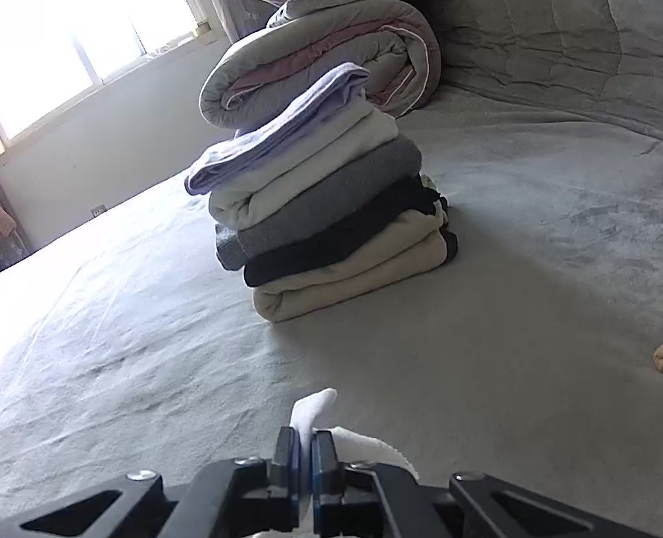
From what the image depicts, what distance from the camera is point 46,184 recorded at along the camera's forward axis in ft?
7.970

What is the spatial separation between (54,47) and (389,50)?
2.285m

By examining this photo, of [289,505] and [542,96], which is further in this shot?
[542,96]

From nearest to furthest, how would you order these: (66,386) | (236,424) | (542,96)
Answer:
(236,424), (66,386), (542,96)

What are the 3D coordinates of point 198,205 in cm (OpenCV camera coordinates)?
(-28.6, -14.1, 102.8)

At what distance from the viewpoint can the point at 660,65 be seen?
17.81 inches

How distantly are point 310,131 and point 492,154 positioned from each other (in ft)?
0.974

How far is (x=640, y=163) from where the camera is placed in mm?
422

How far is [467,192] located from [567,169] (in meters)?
0.120

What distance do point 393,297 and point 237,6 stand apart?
2199 millimetres

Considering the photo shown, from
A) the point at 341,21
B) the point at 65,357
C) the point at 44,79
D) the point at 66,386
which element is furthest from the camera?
the point at 44,79

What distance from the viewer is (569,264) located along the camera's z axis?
1.183ft

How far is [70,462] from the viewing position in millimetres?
388

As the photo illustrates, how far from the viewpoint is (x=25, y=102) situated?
7.698ft

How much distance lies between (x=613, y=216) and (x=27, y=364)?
79.4 centimetres

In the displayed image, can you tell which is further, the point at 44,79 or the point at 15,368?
the point at 44,79

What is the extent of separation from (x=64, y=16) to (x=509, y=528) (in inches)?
119.08

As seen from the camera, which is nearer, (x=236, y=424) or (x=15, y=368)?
(x=236, y=424)

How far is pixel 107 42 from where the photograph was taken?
2336 millimetres

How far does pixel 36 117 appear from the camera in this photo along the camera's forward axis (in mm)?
2391

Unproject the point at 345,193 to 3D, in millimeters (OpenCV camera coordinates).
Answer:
(13, -66, 426)

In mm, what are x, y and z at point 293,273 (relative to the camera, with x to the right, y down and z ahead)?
(-35, 4, 443)

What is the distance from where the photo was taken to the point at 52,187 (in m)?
2.446
